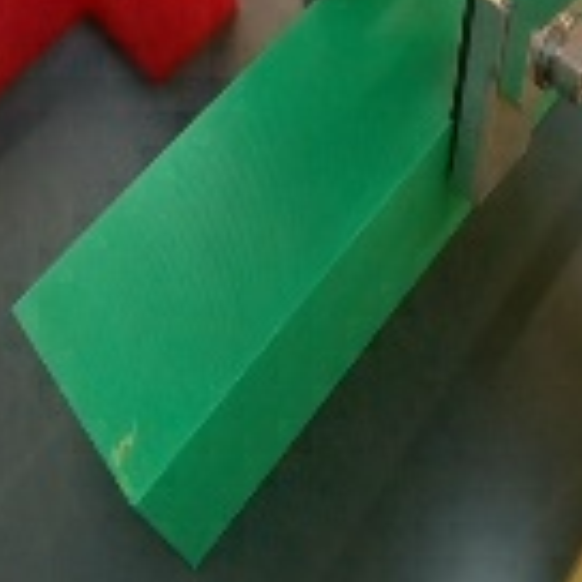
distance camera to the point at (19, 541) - 14.6 cm
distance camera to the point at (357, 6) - 13.5 cm
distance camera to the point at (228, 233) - 11.9 cm
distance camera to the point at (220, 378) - 11.0 cm
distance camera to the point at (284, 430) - 13.4 cm
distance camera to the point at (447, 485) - 13.7 cm
